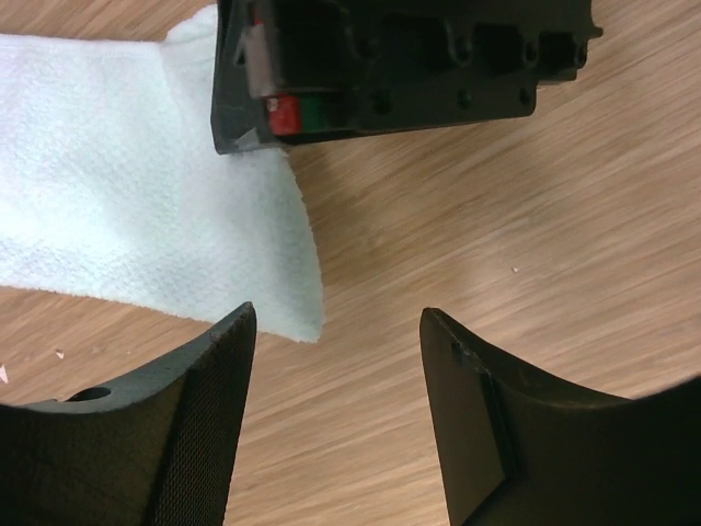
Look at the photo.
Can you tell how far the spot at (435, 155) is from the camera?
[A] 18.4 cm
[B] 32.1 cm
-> [A] 18.4 cm
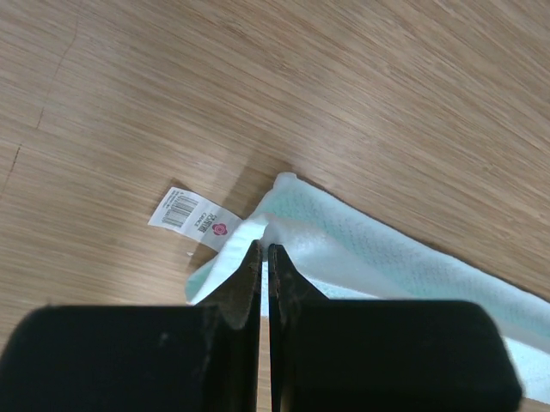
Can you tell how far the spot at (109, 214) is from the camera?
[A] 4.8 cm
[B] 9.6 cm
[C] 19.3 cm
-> [C] 19.3 cm
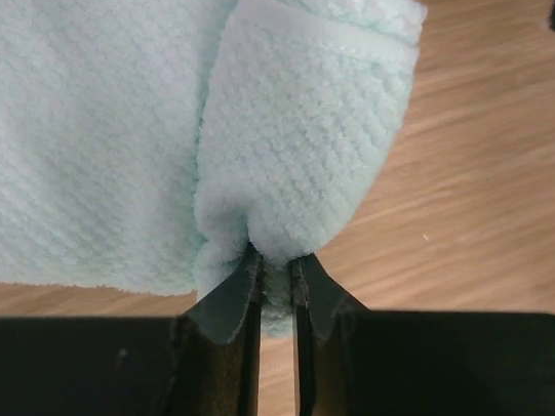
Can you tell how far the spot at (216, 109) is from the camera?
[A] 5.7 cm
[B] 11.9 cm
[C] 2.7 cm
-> [B] 11.9 cm
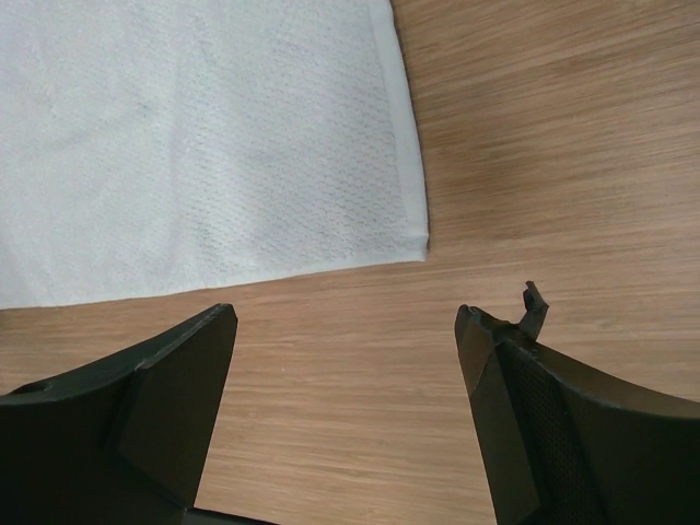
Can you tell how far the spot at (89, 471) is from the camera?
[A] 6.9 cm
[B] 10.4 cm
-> [A] 6.9 cm
